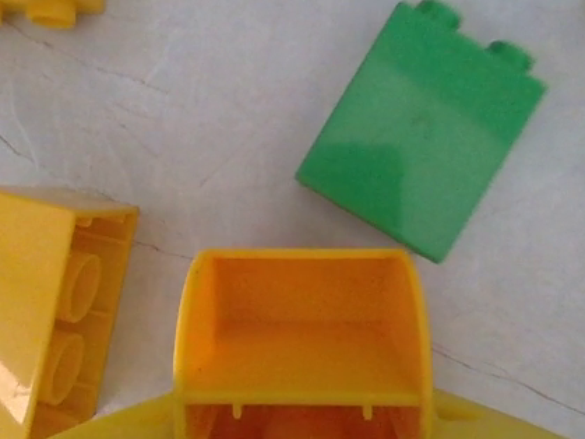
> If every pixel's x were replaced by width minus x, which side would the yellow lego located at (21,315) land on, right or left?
right
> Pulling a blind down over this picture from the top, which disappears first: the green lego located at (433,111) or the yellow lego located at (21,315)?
the green lego
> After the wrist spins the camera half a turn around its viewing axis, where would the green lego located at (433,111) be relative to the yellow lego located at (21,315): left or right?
left
